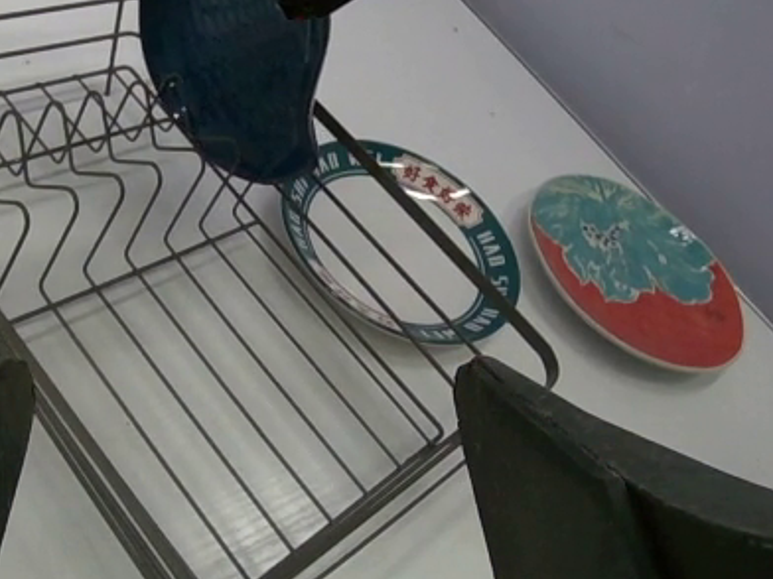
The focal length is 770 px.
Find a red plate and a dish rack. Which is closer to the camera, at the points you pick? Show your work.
Red plate: pixel (633, 272), depth ≈ 68.2 cm
Dish rack: pixel (229, 410), depth ≈ 46.5 cm
Compare the depths: 46.5 < 68.2
Answer: dish rack
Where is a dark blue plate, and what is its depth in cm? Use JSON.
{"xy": [229, 36], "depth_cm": 44.0}
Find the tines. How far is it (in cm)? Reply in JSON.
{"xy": [73, 144], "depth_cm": 53.9}
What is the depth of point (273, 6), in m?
0.41
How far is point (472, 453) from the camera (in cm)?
14.0
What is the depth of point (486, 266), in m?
0.61
